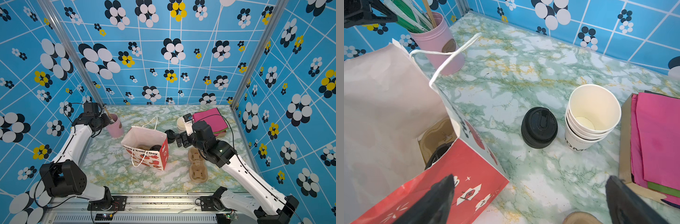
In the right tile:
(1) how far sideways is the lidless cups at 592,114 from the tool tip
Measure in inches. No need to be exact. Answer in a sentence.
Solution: The left/right gap between the gripper fingers and the lidless cups at 592,114 measures 6 in to the right.
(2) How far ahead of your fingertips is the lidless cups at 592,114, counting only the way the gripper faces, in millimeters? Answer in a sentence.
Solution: In the pointing direction, the distance still to close between the jaws and the lidless cups at 592,114 is 225 mm.
